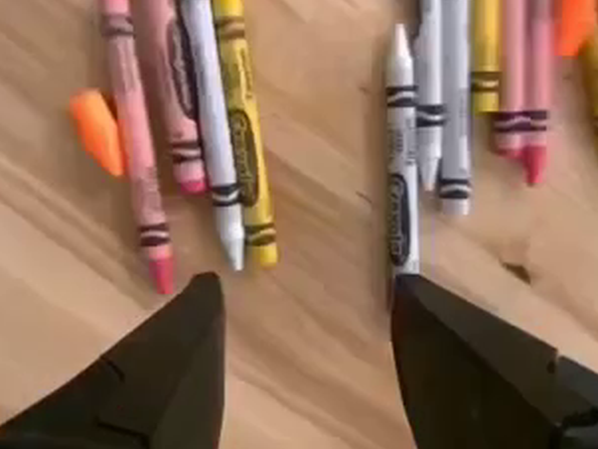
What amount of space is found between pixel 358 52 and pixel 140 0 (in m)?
0.067

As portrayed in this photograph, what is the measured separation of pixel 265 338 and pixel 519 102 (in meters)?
0.107

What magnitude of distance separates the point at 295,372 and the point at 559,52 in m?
0.130

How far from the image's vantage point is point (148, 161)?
0.187 meters

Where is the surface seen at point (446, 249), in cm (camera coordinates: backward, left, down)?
(-21.0, -4.7, 0.8)

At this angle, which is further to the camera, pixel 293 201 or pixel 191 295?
pixel 293 201

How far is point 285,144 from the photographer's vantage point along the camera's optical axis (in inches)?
7.73

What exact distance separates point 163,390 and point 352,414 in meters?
0.160

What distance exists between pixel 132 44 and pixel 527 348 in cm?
14.2

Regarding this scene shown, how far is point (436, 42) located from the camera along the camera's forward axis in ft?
0.627

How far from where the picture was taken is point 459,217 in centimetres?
20.9

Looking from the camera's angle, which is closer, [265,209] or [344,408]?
[265,209]

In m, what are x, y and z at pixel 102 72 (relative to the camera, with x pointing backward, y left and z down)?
(-0.185, 0.059, -0.045)

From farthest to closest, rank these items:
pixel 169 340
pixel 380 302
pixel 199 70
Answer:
pixel 380 302 > pixel 199 70 > pixel 169 340

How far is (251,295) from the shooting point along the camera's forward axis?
8.00 inches

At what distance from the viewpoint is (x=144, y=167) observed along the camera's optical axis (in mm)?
187

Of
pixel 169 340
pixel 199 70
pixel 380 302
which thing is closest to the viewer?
pixel 169 340

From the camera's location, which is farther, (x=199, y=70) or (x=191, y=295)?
(x=199, y=70)

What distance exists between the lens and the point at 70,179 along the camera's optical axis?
0.189m

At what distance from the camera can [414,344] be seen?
3.78 inches

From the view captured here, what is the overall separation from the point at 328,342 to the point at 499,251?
63mm

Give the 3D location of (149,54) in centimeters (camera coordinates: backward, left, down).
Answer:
(-18.5, 4.4, -5.0)

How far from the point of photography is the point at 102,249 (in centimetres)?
19.4
